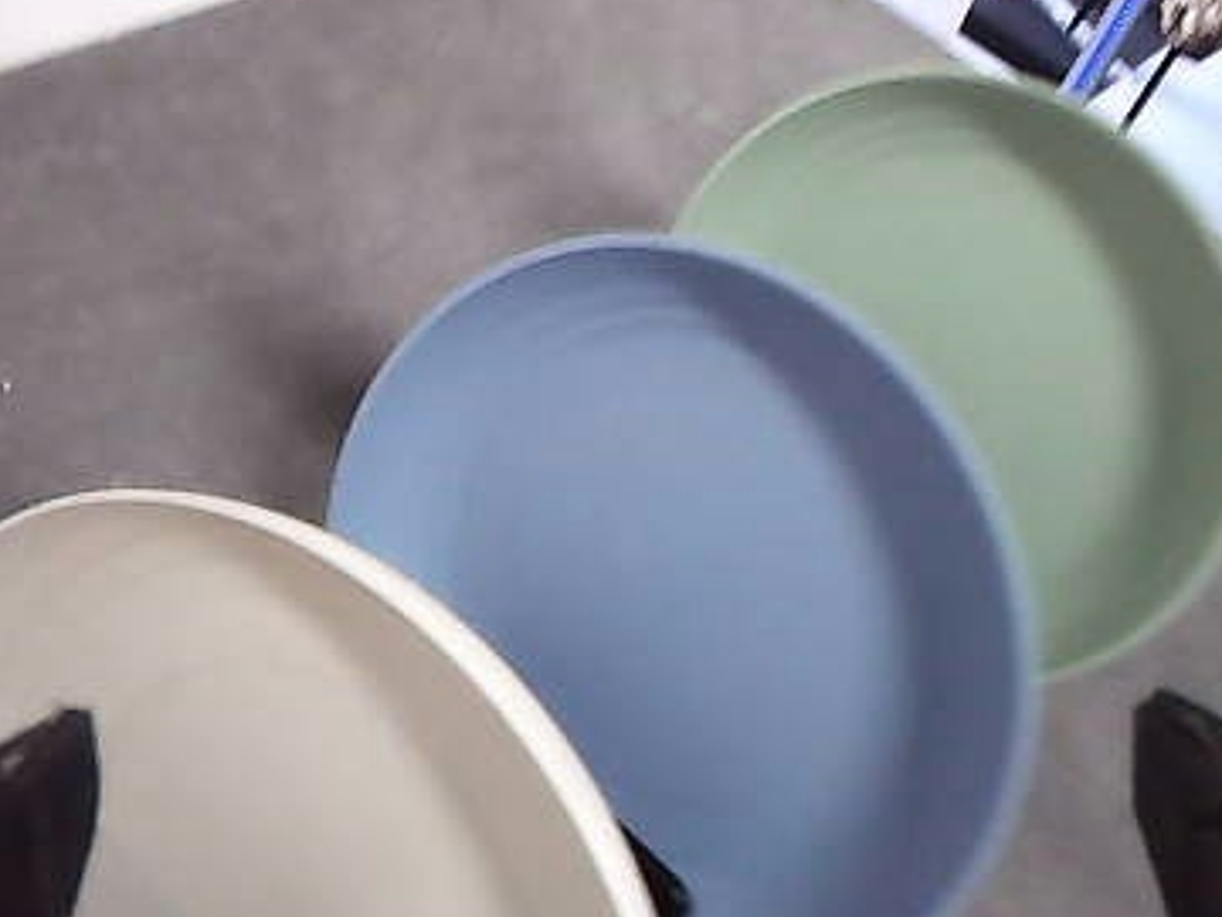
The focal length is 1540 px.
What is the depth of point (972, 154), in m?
0.491
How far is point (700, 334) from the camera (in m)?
0.397
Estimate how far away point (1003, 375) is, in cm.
49.3
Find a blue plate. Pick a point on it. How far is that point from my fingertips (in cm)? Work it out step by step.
Where the fingertips would meet: pixel (618, 752), depth ≈ 13.3 cm
Blue plate: pixel (680, 487), depth ≈ 40.8 cm
Ahead = object depth - fingertip depth = 40.8 - 13.3 = 27.5 cm
Right of the fingertips ≈ 1.6 cm
Down from the fingertips ≈ -1.5 cm
Distance = √(ahead² + right² + down²) = √(27.5² + 1.6² + (-1.5)²) = 27.6 cm
